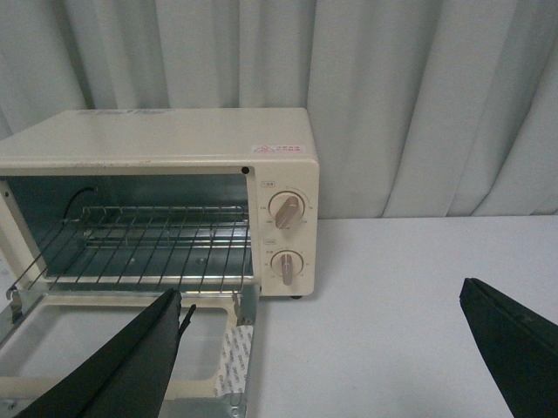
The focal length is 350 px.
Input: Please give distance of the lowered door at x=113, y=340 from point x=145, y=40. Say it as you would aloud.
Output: Forty-eight centimetres
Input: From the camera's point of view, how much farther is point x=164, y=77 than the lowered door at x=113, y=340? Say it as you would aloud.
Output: Forty-one centimetres
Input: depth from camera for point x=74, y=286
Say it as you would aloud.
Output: Forty-one centimetres
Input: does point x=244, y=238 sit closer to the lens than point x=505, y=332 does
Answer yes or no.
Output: No
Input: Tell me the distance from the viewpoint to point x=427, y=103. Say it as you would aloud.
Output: Forty-eight centimetres
